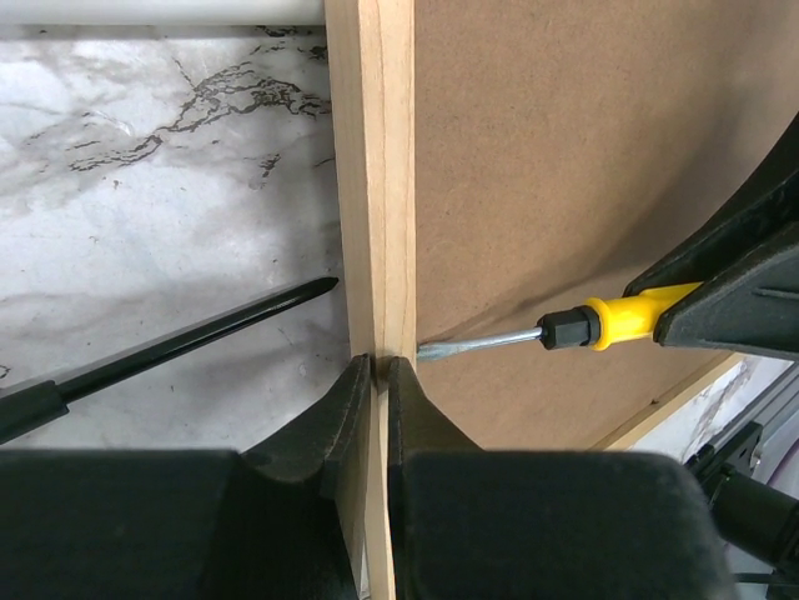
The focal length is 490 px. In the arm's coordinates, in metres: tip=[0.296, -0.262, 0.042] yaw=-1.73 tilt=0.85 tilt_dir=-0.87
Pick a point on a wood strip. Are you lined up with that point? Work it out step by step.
Wood strip: pixel (370, 31)
Going straight down, the gripper lands at: (378, 366)
Gap right in the image ≈ -0.009 m
Gap up in the image ≈ 0.089 m
Image right, in the arm's axes = (cos(yaw), sin(yaw)) = (cos(-1.73), sin(-1.73)) = (-0.159, -0.987)
Image up, in the arm's axes = (-sin(yaw), cos(yaw)) = (0.987, -0.159)
Move = gap right × image right + gap up × image up = -0.009 × (-0.159, -0.987) + 0.089 × (0.987, -0.159) = (0.089, -0.005) m
Goal = tip + move = (0.296, -0.262) + (0.089, -0.005) = (0.385, -0.267) m
Distance to move = √(0.089² + (-0.005)²) = 0.089 m
Lined up (within 0.02 m)? 0.089 ≥ 0.02, so no
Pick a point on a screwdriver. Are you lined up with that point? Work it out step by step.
Screwdriver: pixel (597, 324)
Going straight down, the gripper lands at: (378, 366)
Gap right in the image ≈ 0.077 m
Gap up in the image ≈ 0.005 m
Image right, in the arm's axes = (cos(yaw), sin(yaw)) = (cos(-1.73), sin(-1.73)) = (-0.159, -0.987)
Image up, in the arm's axes = (-sin(yaw), cos(yaw)) = (0.987, -0.159)
Move = gap right × image right + gap up × image up = 0.077 × (-0.159, -0.987) + 0.005 × (0.987, -0.159) = (-0.007, -0.077) m
Goal = tip + move = (0.296, -0.262) + (-0.007, -0.077) = (0.289, -0.339) m
Distance to move = √((-0.007)² + (-0.077)²) = 0.077 m
Lined up (within 0.02 m)? 0.077 ≥ 0.02, so no
